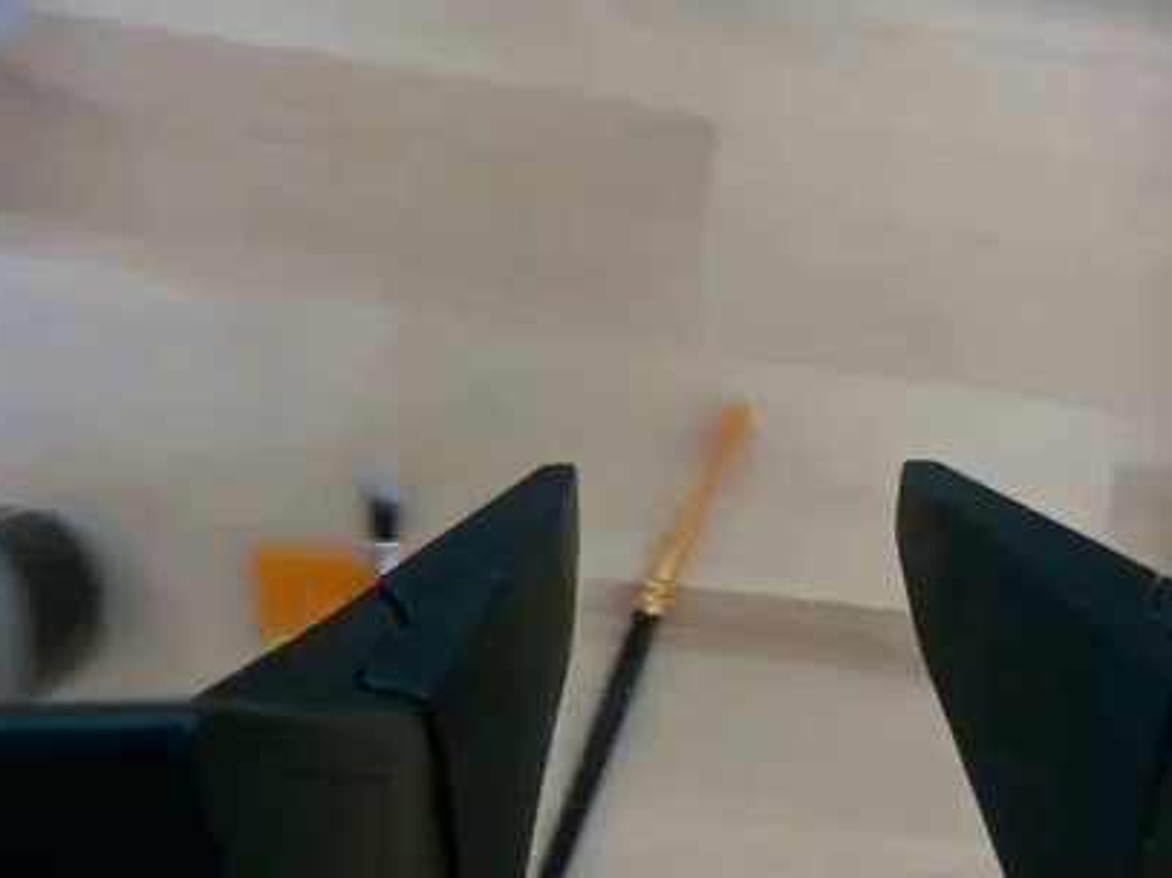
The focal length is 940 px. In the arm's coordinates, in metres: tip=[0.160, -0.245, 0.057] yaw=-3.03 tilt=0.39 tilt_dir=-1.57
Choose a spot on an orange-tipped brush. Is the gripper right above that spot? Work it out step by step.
Orange-tipped brush: at (674, 541)
Going straight down, the gripper lands at: (707, 457)
Offset right in the image ≈ -0.007 m
Offset up in the image ≈ -0.016 m
Image right, in the arm's axes = (cos(yaw), sin(yaw)) = (cos(-3.03), sin(-3.03)) = (-0.994, -0.111)
Image up, in the arm's axes = (-sin(yaw), cos(yaw)) = (0.111, -0.994)
Move = offset right × image right + offset up × image up = -0.007 × (-0.994, -0.111) + (-0.016) × (0.111, -0.994) = (0.005, 0.017) m
Goal = tip + move = (0.160, -0.245) + (0.005, 0.017) = (0.165, -0.228) m
Length of the move = √(0.005² + 0.017²) = 0.018 m
Lined up (within 0.02 m)? 0.018 < 0.02, so yes
